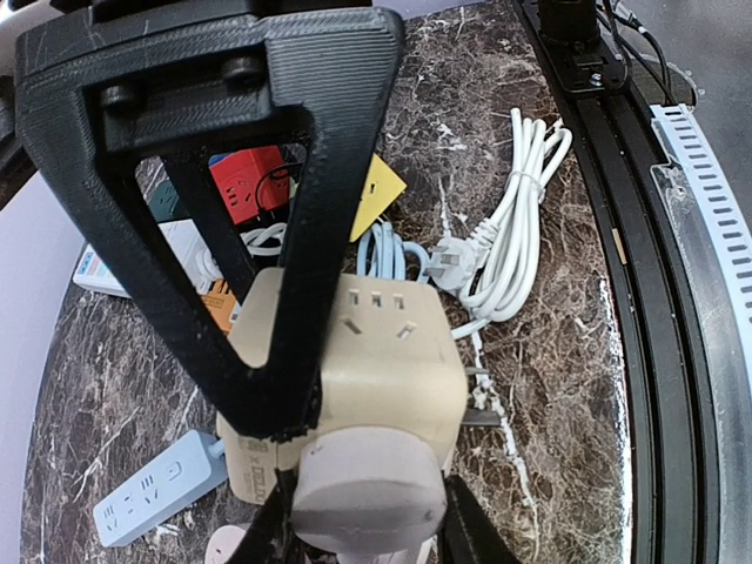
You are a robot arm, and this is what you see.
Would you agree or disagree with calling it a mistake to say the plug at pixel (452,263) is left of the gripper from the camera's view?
agree
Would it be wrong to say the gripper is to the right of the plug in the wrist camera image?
yes
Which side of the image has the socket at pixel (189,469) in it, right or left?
left
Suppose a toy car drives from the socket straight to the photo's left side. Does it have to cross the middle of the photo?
no
